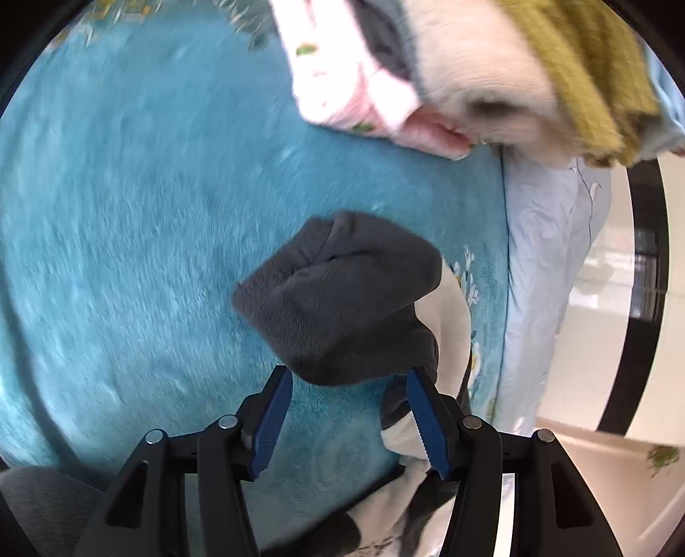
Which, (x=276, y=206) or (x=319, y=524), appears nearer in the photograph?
(x=276, y=206)

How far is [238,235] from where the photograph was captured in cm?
12.7

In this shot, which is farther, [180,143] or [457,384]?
[457,384]

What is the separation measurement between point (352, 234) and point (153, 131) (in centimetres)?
12.6

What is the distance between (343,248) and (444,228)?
0.544ft

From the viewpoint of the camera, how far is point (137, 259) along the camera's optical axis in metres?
0.094

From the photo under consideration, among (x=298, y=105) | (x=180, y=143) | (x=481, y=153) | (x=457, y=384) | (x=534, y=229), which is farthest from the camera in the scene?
(x=534, y=229)

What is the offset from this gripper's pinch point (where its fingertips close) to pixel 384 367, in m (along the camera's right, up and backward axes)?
(0.024, -0.007, -0.025)

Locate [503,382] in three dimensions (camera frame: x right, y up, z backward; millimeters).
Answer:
(334, -175, -466)

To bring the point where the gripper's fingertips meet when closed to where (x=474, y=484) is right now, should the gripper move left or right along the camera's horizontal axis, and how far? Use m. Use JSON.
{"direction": "right", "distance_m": 0.032}

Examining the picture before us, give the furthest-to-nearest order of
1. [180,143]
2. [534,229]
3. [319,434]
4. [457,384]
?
[534,229]
[457,384]
[319,434]
[180,143]

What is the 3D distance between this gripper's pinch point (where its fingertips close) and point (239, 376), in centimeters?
6.1

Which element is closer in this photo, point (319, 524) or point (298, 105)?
point (298, 105)

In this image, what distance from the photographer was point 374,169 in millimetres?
185

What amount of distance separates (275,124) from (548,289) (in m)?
0.659

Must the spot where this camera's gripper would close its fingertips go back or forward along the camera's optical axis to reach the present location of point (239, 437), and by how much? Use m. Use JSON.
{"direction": "back", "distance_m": 0.062}

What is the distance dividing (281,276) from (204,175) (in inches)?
2.69

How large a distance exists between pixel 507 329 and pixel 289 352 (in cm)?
46.8

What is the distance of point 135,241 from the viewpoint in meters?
0.092

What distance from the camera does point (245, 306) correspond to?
0.125 m

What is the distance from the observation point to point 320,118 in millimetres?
134

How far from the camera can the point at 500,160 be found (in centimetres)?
38.8

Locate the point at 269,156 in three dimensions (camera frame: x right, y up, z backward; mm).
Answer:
(-44, 82, -130)

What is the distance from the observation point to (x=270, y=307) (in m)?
0.126

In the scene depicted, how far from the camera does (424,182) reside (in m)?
0.231

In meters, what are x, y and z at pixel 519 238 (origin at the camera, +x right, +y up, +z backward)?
(0.319, 0.114, -0.400)
